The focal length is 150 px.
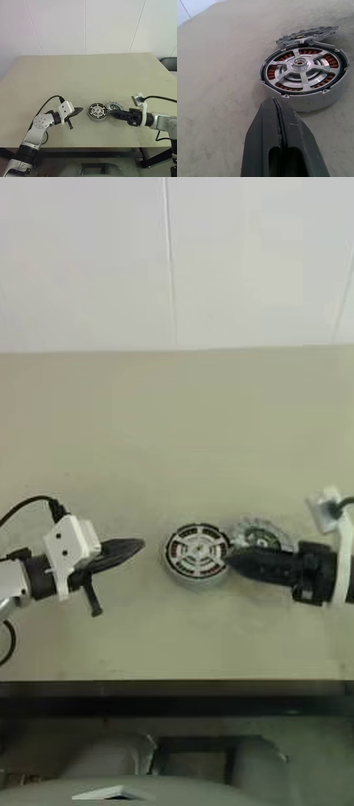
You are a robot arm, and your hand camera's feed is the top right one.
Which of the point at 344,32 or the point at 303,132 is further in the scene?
the point at 344,32

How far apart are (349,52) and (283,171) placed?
0.183 meters

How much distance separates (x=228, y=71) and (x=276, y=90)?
11.4 cm

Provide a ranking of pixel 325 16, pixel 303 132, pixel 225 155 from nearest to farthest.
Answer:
pixel 303 132 → pixel 225 155 → pixel 325 16

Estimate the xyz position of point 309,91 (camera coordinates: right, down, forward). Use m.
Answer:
(0.041, 0.003, 0.135)

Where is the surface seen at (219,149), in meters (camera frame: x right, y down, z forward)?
(-0.045, 0.059, 0.136)

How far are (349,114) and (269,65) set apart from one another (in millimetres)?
99

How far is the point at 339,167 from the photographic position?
10.0 centimetres

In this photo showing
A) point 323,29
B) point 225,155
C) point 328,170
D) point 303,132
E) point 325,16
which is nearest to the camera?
point 303,132

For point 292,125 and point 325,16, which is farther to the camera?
point 325,16

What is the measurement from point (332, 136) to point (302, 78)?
0.060 metres

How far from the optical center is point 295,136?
0.062m

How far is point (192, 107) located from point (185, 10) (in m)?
0.634

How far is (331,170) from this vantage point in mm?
100

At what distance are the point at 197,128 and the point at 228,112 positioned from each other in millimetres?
39

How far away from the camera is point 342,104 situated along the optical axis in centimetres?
13.5

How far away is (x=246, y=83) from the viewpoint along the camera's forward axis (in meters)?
0.199

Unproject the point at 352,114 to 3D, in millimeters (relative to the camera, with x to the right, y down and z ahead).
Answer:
(75, 23, 126)

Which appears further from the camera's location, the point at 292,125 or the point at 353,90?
the point at 353,90

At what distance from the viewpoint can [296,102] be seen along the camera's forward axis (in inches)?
5.39

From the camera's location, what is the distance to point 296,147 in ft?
0.191

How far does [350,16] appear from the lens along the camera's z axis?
0.848ft

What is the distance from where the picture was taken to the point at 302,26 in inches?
11.26
